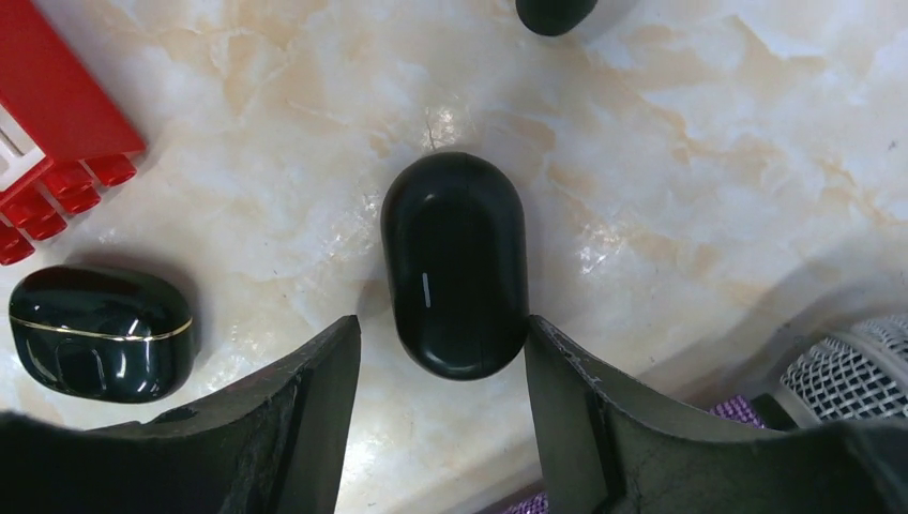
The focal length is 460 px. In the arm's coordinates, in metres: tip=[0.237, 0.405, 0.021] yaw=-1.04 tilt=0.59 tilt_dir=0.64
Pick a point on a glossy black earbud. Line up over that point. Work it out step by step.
Glossy black earbud: pixel (452, 209)
Spot straight below the gripper: (442, 324)
Error right in the picture ≈ 0.005 m
Error up in the picture ≈ 0.040 m
Picture right, in the arm's axes = (cos(yaw), sin(yaw)) = (cos(-1.04), sin(-1.04)) = (0.506, -0.862)
Picture up, in the arm's axes = (-sin(yaw), cos(yaw)) = (0.862, 0.506)
Move = error right * picture right + error up * picture up = 0.005 * (0.506, -0.862) + 0.040 * (0.862, 0.506) = (0.037, 0.016) m
Goal = tip + move = (0.237, 0.405) + (0.037, 0.016) = (0.274, 0.421) m
Length of the move = sqrt(0.037^2 + 0.016^2) = 0.040 m
Lined up before moving (within 0.02 m)? 0.040 >= 0.02, so no
